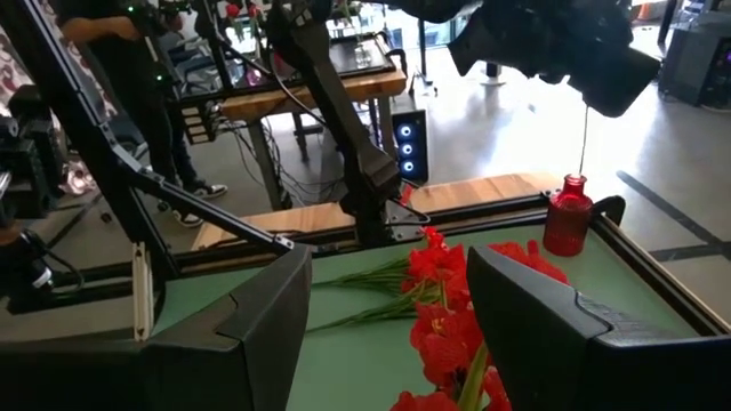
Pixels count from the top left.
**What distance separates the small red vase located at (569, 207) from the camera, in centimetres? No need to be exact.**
56 centimetres.

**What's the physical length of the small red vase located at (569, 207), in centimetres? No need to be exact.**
13 centimetres.

